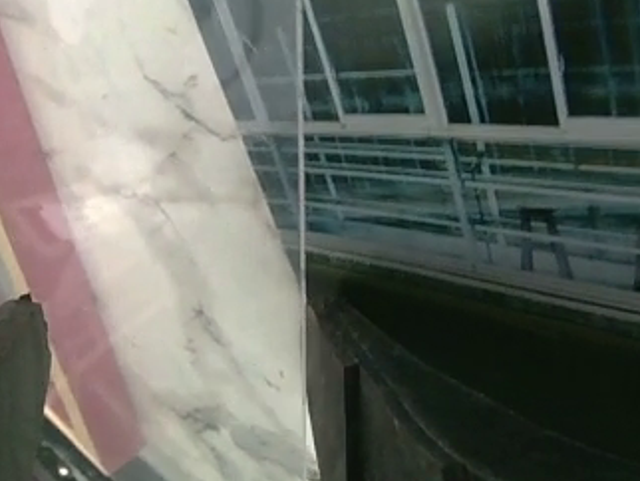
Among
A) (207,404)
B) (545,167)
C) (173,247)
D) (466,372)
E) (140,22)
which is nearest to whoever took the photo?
(545,167)

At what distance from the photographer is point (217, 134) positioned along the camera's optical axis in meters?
0.16

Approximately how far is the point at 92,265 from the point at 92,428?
0.07 metres

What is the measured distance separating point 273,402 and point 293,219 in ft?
0.25

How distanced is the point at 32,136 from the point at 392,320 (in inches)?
5.31

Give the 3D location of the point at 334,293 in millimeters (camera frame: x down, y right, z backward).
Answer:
(10, 2, -150)

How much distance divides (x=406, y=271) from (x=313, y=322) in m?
0.02

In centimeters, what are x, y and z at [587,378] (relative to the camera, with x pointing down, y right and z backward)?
(1.9, 3.7, -11.6)

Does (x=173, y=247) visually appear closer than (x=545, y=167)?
No

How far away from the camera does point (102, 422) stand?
0.941 ft

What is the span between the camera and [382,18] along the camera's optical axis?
0.350ft

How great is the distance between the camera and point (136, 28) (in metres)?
0.16

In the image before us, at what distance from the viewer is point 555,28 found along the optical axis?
3.57 inches

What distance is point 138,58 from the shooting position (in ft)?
0.54

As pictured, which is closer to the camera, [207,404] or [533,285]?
[533,285]

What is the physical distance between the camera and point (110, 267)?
24.0 centimetres

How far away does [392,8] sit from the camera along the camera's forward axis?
0.10 m

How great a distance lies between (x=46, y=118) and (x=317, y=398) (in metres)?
0.12

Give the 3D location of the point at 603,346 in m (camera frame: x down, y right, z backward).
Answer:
(0.014, 0.038, -0.111)

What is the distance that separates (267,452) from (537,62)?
0.16 meters

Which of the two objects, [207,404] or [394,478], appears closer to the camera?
[394,478]

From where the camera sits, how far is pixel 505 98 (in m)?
0.10

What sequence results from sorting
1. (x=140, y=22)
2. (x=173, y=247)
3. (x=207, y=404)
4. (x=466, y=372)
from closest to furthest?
(x=466, y=372)
(x=140, y=22)
(x=173, y=247)
(x=207, y=404)
